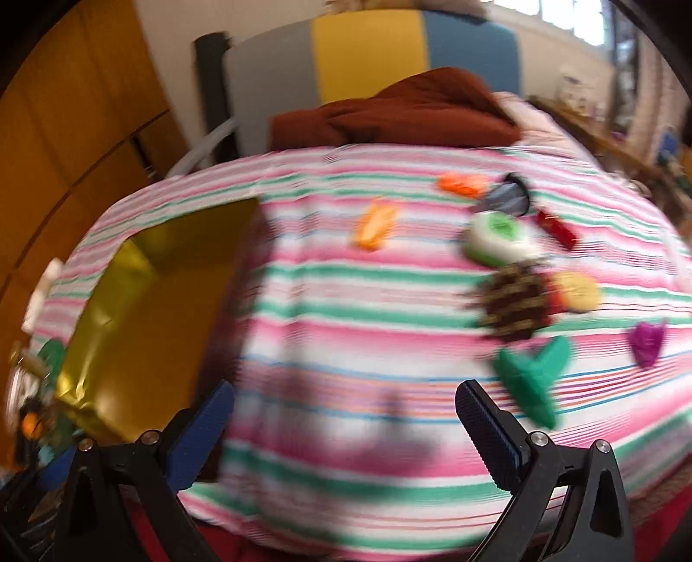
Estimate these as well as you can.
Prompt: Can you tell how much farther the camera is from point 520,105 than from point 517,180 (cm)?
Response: ~26.8cm.

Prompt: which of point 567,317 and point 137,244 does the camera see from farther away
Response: Point 137,244.

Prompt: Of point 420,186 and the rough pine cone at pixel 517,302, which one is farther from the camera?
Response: Point 420,186.

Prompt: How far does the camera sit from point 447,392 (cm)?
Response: ~17.3cm.

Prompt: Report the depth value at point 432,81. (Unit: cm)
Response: ~43.5cm.

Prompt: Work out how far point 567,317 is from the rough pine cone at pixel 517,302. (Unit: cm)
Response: ~8.9cm.

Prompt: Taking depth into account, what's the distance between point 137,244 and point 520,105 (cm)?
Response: ~103.1cm.

